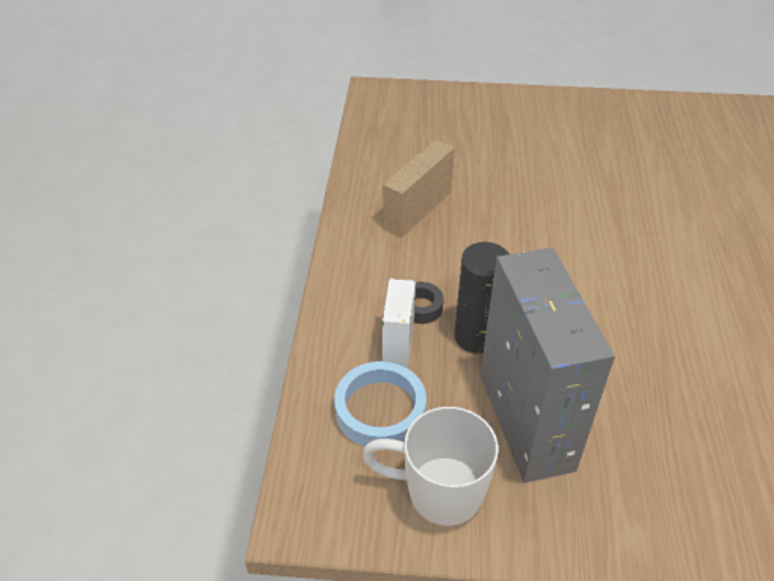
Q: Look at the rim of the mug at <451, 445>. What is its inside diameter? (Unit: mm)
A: 82 mm
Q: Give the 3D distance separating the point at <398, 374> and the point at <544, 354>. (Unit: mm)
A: 231 mm
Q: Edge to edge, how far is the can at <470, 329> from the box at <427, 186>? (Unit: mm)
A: 168 mm
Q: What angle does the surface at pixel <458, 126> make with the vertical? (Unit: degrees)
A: 90°
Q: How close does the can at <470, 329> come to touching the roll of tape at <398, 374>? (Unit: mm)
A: 78 mm
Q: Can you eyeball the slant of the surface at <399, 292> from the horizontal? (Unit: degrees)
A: 0°
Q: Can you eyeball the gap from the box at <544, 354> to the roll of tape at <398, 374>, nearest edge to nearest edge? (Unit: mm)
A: 71 mm
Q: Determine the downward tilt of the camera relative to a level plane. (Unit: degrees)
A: 46°
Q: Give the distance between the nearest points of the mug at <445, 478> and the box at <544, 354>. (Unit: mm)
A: 36 mm
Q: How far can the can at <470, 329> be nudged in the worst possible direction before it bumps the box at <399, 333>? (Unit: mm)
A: 49 mm
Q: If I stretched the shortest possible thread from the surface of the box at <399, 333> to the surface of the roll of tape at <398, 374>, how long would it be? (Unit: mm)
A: 10 mm
